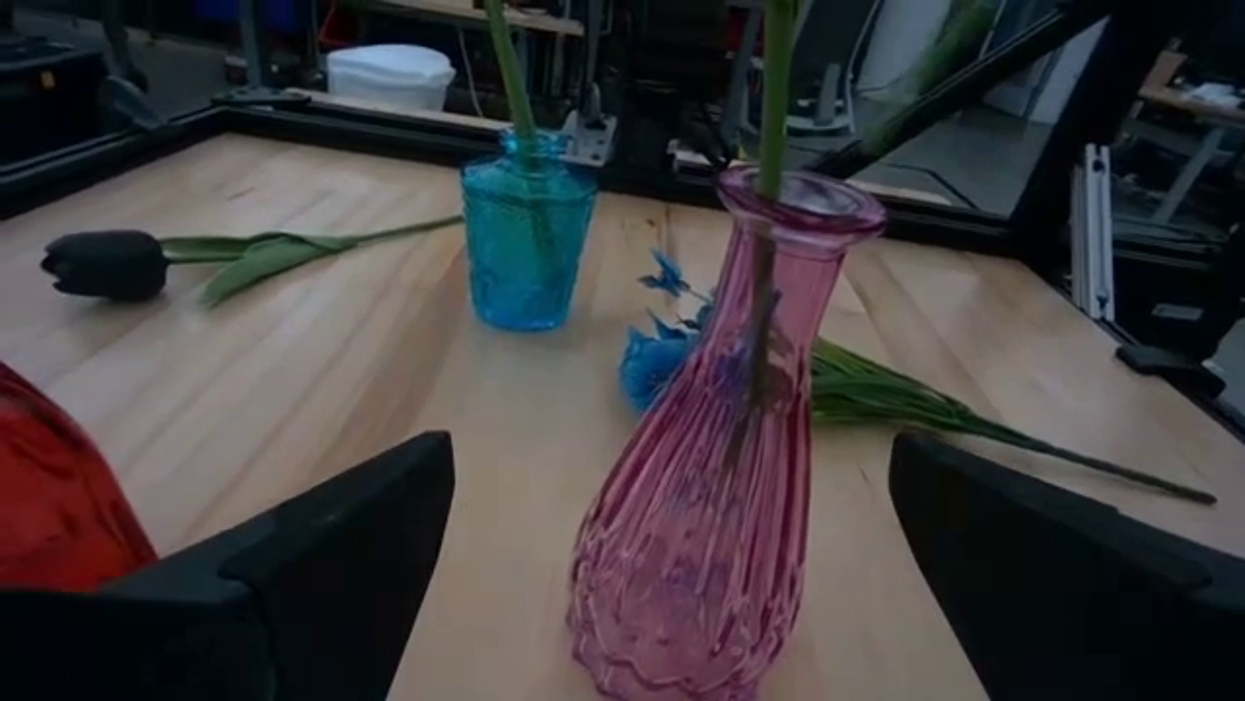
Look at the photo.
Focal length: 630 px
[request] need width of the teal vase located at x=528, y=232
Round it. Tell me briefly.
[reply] The teal vase located at x=528, y=232 is roughly 0.06 metres across.
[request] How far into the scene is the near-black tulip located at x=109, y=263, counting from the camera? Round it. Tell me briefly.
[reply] The near-black tulip located at x=109, y=263 appears at a camera distance of 0.29 metres.
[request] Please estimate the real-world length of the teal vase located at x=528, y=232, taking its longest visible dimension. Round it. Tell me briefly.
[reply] Along its longest axis, the teal vase located at x=528, y=232 measures 0.11 metres.
